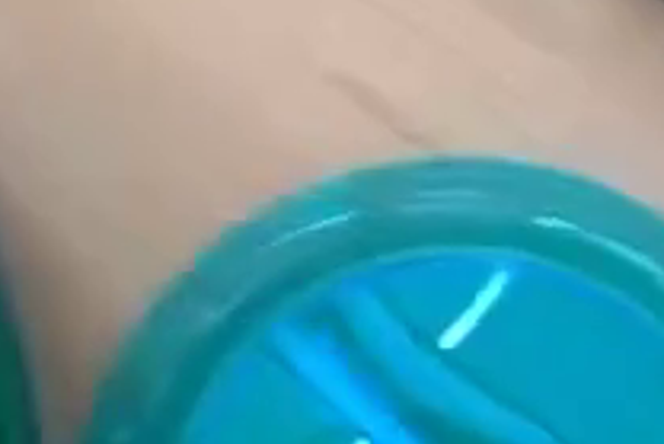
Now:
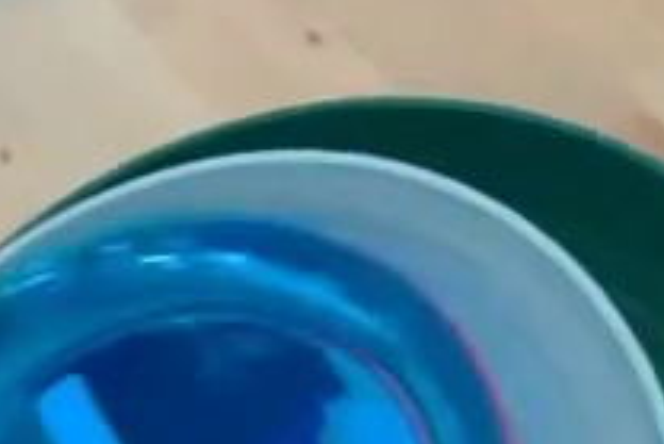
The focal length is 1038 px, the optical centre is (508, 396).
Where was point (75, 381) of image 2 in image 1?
out of view
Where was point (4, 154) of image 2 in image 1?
out of view
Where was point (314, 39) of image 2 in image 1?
out of view
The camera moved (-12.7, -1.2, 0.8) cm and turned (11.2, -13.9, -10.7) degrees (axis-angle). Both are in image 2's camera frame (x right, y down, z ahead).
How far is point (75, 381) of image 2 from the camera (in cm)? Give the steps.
Match in image 1: out of view, so can't triangulate
Depth by eye ≈ 23.8 cm
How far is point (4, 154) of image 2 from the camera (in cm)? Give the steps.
Match in image 1: out of view, so can't triangulate
Depth by eye ≈ 31.3 cm
